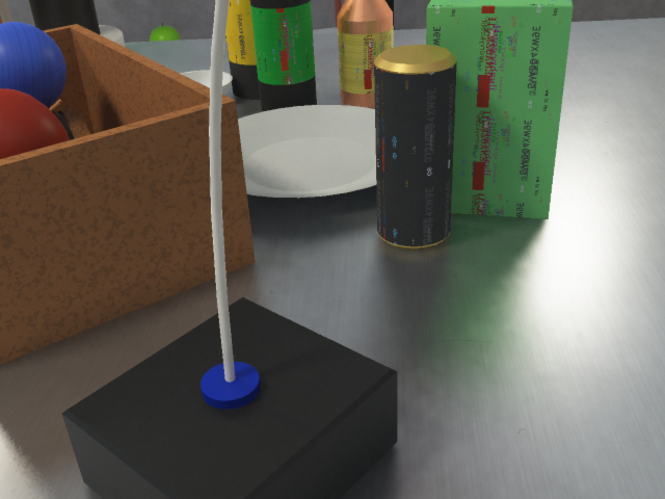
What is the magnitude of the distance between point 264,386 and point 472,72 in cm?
28.5

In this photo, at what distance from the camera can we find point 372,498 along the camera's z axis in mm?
334

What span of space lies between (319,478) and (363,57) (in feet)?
1.749

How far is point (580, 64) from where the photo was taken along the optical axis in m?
0.866

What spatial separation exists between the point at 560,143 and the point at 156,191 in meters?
0.391

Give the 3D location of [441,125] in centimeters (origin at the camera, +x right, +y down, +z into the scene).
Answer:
(7.0, -8.1, 47.5)

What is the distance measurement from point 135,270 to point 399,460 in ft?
0.693

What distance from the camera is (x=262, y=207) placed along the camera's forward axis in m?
0.592

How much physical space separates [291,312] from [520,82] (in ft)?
0.727

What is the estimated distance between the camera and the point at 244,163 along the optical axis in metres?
0.660

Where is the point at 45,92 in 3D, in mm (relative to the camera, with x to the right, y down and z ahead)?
(-226, -124, 563)

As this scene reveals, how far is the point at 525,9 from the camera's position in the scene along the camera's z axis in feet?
1.570

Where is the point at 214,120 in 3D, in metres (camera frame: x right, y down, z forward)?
(-0.046, -0.050, 0.279)

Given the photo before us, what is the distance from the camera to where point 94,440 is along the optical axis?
31.0 centimetres

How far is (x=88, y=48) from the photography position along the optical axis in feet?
2.080

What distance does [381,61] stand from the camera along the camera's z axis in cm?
46.7

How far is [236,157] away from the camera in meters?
0.474

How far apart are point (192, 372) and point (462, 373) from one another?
153mm
